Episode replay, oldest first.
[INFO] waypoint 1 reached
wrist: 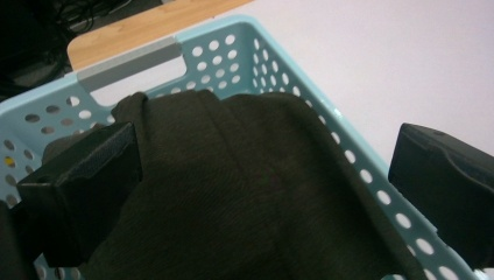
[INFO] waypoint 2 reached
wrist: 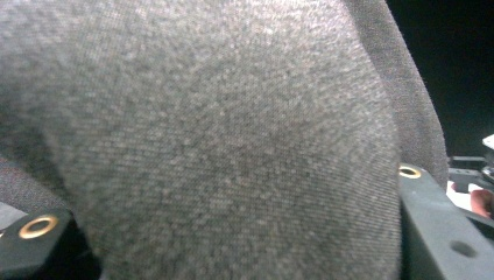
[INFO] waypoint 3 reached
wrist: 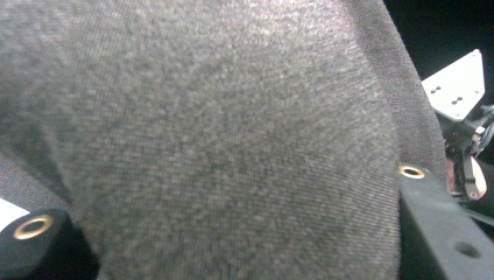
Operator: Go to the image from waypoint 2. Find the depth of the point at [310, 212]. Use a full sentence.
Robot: In camera coordinates, the point at [310, 212] has a depth of 5.7cm.
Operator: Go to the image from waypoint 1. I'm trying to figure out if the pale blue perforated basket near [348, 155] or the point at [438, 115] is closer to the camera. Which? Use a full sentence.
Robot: Of the pale blue perforated basket near [348, 155] and the point at [438, 115], the one in front from the camera's view is the pale blue perforated basket near [348, 155].
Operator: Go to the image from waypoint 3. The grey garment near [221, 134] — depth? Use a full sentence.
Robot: The camera sees the grey garment near [221, 134] at a depth of 5.7cm.
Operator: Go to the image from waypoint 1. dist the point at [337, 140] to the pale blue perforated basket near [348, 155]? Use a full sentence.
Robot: The direct distance between the point at [337, 140] and the pale blue perforated basket near [348, 155] works out to 1.3cm.
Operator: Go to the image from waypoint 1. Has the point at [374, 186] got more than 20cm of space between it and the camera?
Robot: No
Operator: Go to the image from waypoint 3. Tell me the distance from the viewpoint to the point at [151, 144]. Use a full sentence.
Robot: Relative to the camera, the point at [151, 144] sits at a depth of 5.2cm.
